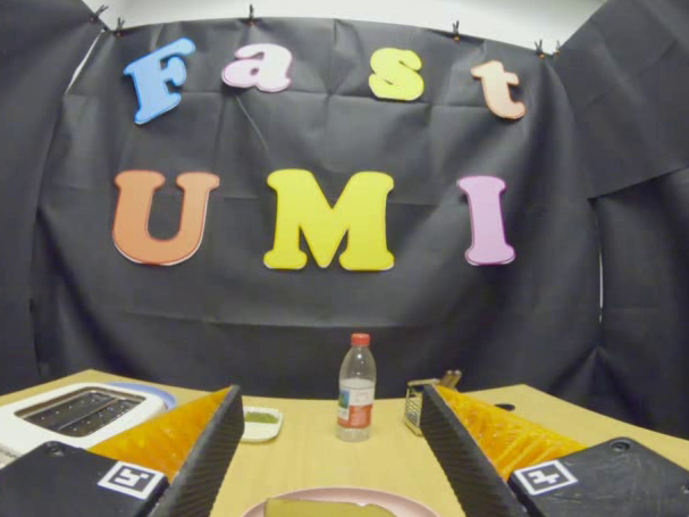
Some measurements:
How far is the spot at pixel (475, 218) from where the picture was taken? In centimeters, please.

104.6 cm

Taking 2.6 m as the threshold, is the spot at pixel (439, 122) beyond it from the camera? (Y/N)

N

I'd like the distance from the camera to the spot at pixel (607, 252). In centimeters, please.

95.6 cm

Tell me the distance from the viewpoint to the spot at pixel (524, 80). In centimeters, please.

111.0 cm

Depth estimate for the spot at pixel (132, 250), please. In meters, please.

0.896 m

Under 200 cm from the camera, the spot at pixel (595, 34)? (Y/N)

Y

